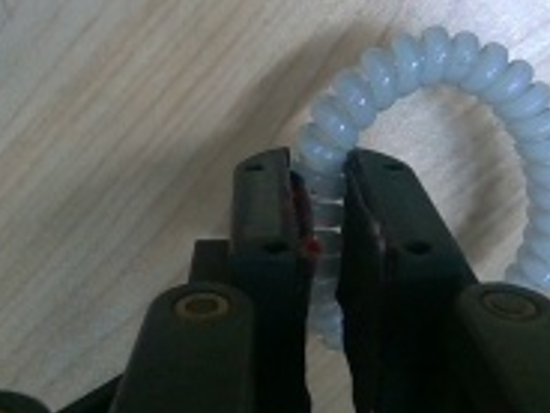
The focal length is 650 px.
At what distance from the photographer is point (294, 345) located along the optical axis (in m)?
0.079

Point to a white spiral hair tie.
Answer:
(461,166)

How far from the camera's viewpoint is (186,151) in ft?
0.382

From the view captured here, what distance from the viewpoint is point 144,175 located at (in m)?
0.117

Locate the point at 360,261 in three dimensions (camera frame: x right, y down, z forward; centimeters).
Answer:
(1.1, 0.7, 8.7)

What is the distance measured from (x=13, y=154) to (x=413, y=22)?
0.075 metres

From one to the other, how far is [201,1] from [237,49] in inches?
0.40

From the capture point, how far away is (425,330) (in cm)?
7.8

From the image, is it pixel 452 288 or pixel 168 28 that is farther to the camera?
pixel 168 28

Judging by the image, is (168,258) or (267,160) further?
(168,258)

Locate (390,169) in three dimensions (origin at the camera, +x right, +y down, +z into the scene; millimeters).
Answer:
(17, -5, 95)

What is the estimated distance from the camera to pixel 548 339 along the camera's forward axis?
67 millimetres

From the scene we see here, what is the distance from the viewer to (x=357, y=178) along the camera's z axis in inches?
3.66

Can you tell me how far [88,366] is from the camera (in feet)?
0.414

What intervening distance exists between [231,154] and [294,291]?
0.046m

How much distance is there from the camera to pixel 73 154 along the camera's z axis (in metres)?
0.115

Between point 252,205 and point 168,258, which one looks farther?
point 168,258
